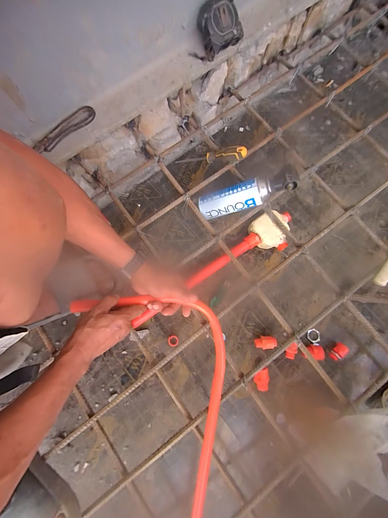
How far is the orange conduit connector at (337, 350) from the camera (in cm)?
51.1
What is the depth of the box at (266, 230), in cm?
56.6
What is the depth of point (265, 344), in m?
0.51
